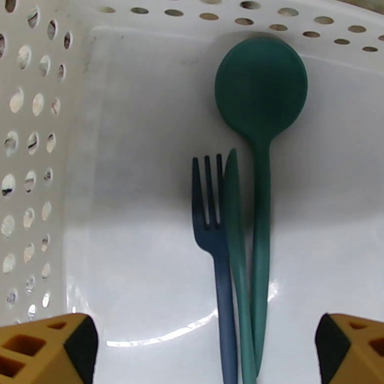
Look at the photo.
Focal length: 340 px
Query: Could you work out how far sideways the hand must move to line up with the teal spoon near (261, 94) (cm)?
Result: right 1.9 cm
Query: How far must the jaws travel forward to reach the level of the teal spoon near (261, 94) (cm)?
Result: 7.7 cm
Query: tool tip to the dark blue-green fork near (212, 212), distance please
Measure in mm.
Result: 61 mm
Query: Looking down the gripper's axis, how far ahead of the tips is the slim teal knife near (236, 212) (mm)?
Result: 58 mm
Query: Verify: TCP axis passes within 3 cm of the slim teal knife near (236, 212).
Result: yep
